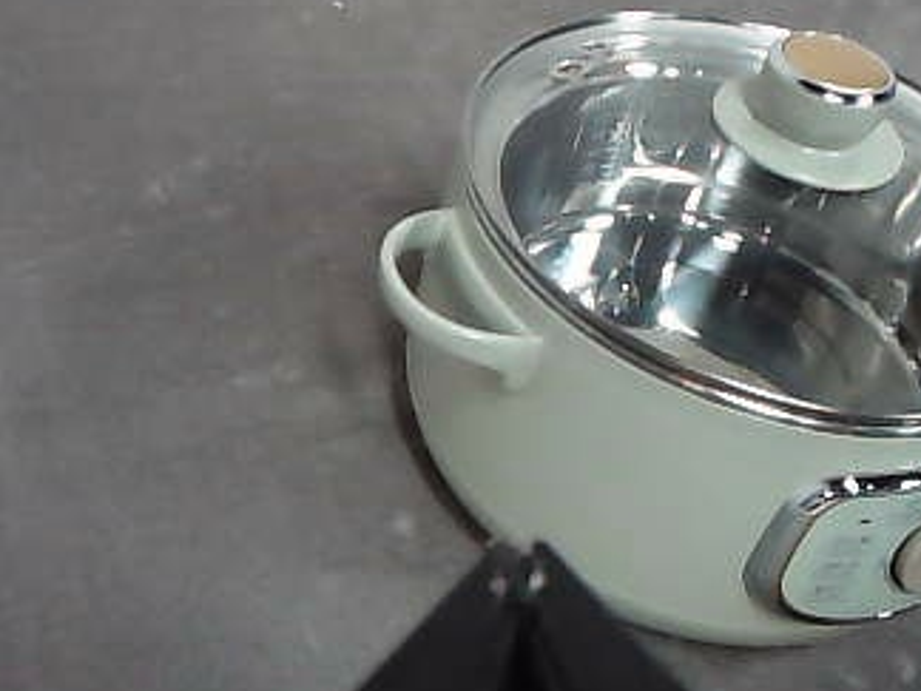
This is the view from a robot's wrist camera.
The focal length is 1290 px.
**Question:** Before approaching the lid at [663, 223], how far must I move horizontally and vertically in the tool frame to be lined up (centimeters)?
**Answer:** right 6.4, down 8.4

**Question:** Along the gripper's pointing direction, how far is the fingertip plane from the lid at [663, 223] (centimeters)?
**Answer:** 43.1

